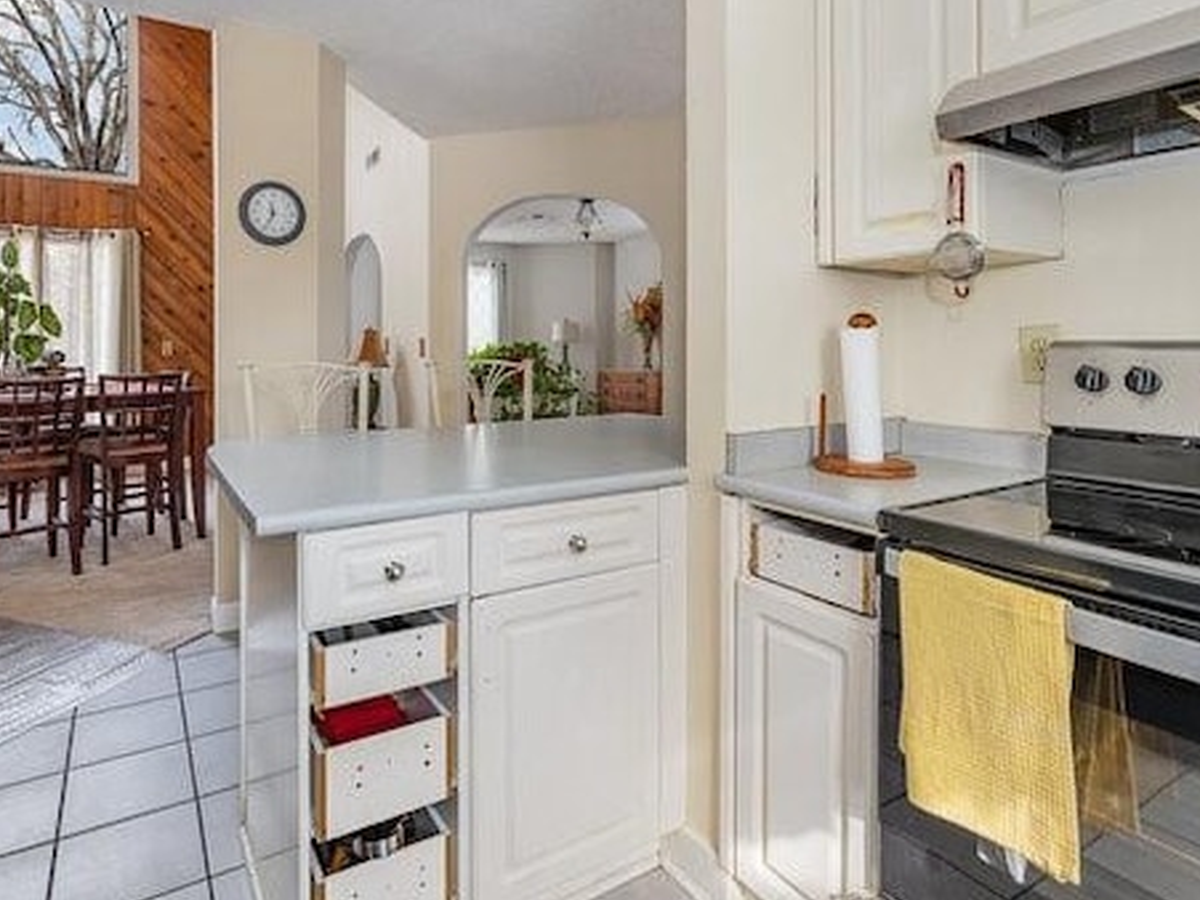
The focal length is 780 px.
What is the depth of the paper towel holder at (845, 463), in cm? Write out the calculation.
Endpoints: (818, 402), (915, 476)
True size: about 24.3 cm
Size in the image = sqrt((915 - 818)^2 + (476 - 402)^2) = 122 px
Depth = focal length * true size / size in the image = 780 * 24.3 / 122 = 155.4 cm
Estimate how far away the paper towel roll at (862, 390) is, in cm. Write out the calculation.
Endpoints: (857, 313), (866, 465)
True size: about 30.4 cm
Size in the image = sqrt((866 - 857)^2 + (465 - 313)^2) = 152 px
Depth = focal length * true size / size in the image = 780 * 30.4 / 152 = 156.0 cm
